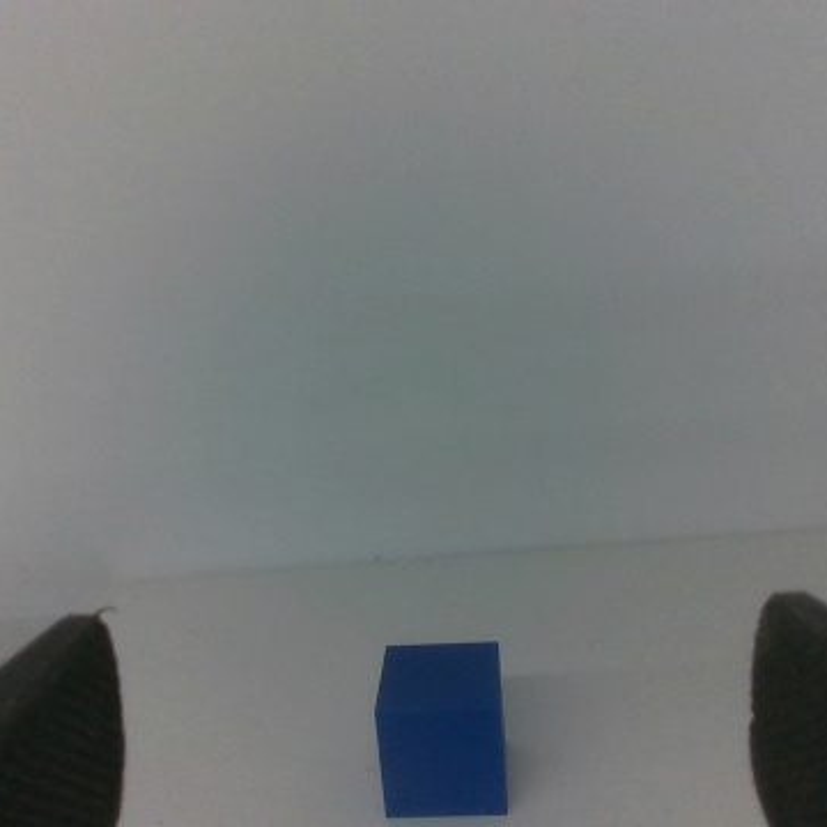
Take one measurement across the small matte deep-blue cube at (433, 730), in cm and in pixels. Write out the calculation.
Real size ~ 4.9 cm
Endpoints: (378, 733), (502, 727)
Size in pixels = sqrt((502 - 378)**2 + (733 - 727)**2) = 124 px
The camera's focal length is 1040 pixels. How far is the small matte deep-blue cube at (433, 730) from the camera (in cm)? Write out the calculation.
Distance = focal length * real size / size in pixels = 1040 * 4.9 / 124 = 41.1 cm
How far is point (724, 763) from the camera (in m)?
0.448
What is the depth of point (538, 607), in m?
0.593
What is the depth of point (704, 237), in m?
0.599
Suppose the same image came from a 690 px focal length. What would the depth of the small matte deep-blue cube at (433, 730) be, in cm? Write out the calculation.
Distance = focal length * real size / size in pixels = 690 * 4.9 / 124 = 27.3 cm
